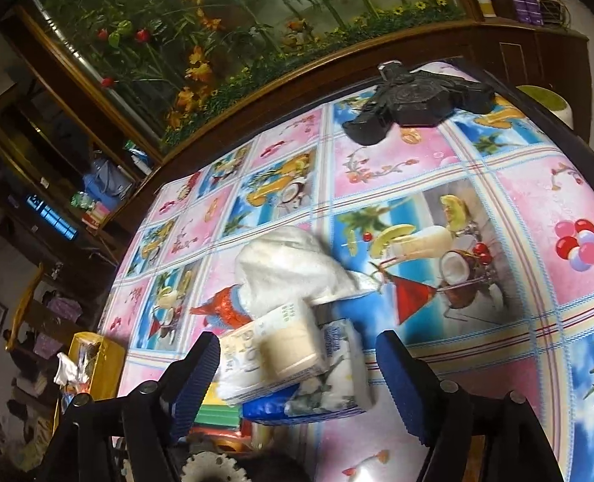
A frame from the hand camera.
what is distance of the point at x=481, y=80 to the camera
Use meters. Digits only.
0.243
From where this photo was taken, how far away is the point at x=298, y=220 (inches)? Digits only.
10.0
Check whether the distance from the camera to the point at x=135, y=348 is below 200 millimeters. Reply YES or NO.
NO
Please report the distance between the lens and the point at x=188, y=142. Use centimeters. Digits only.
121.9
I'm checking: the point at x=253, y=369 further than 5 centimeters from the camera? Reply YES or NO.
YES
